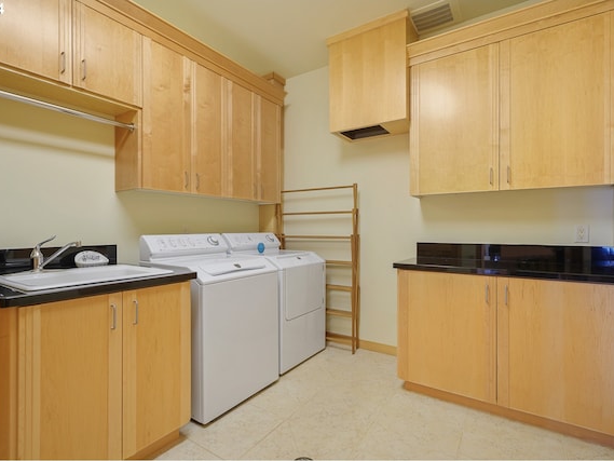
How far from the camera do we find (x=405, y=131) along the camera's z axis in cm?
262

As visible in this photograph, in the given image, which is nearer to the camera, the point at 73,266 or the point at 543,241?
the point at 73,266

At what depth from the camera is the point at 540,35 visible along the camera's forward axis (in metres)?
1.93

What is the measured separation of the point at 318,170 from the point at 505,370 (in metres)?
2.16

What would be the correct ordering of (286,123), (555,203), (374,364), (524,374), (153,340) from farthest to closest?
(286,123) → (374,364) → (555,203) → (524,374) → (153,340)

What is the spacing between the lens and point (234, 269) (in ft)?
6.54

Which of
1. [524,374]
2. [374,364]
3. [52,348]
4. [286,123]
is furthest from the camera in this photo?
[286,123]

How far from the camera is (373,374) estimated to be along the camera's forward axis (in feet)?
7.99

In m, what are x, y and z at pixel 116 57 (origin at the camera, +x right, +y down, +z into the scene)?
(-1.11, -1.00, 1.84)

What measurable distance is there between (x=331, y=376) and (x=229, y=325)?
969mm

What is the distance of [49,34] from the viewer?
1.57 metres

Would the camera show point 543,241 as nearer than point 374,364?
Yes

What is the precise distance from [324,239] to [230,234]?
0.92 m

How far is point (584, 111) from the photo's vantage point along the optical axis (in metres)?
1.84

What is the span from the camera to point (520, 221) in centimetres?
226

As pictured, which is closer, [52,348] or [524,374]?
[52,348]

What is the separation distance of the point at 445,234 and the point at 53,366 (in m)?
2.48

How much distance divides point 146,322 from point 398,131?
225 cm

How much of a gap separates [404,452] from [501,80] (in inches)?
87.1

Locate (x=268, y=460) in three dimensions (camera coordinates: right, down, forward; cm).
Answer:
(-19, 109, 151)

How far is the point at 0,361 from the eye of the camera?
3.68ft

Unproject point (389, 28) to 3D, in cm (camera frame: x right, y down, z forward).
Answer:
(60, -148, 235)

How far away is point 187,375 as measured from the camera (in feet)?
5.42
